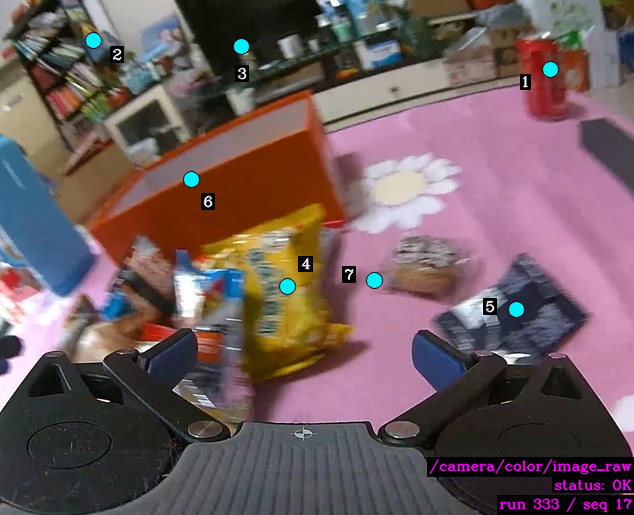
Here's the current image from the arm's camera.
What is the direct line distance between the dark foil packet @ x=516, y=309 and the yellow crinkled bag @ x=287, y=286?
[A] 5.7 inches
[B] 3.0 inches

[A] 5.7 inches

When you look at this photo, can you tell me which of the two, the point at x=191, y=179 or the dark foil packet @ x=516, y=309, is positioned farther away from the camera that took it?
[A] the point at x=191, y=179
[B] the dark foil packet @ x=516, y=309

[A] the point at x=191, y=179

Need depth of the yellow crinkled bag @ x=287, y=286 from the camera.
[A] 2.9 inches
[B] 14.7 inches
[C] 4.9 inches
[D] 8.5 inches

[D] 8.5 inches

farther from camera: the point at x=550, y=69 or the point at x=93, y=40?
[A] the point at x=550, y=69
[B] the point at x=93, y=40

[B] the point at x=93, y=40

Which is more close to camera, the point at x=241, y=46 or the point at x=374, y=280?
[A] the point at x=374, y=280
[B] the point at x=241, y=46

[A] the point at x=374, y=280

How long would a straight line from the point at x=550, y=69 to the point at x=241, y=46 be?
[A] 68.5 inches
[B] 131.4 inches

[A] 68.5 inches

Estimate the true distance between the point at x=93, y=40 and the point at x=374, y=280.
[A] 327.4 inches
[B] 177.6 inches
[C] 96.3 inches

[C] 96.3 inches

